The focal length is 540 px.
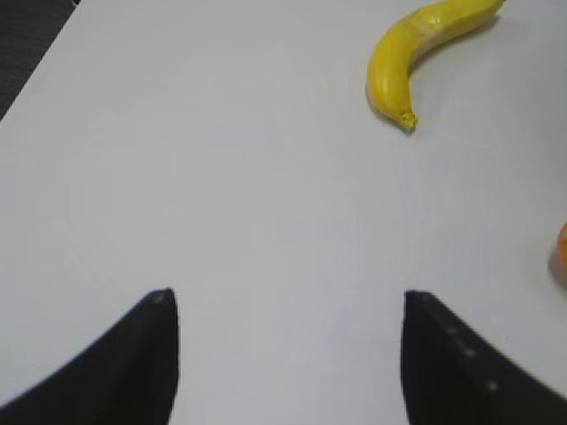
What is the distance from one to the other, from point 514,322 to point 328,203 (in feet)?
0.457

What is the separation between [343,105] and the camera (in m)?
0.445

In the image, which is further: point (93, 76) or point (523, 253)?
point (93, 76)

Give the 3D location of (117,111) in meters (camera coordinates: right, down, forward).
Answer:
(-0.136, -0.083, 0.442)

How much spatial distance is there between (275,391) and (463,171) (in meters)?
0.210

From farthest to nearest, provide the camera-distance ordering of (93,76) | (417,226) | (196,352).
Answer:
(93,76)
(417,226)
(196,352)

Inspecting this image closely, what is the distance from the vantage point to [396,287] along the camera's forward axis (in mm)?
354

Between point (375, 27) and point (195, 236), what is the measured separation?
0.271 m

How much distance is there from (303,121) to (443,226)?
0.451 feet

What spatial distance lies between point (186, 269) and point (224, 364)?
0.228 feet

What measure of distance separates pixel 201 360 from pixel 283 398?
5.3cm

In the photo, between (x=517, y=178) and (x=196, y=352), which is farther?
(x=517, y=178)

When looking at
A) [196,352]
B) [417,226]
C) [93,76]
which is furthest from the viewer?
[93,76]

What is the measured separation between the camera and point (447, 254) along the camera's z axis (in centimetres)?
36.7

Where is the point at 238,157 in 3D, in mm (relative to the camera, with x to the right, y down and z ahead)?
(-35, -43, 415)

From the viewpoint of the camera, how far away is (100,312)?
346 mm

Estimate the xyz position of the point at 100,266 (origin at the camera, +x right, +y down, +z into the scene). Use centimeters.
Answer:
(-12.1, 3.6, 36.4)

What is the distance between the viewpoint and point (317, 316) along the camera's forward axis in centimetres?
34.3

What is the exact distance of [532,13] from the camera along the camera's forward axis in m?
0.512

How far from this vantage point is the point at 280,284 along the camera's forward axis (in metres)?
0.355

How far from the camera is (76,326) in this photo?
341 millimetres

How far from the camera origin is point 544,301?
1.143 feet

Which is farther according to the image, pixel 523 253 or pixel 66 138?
pixel 66 138
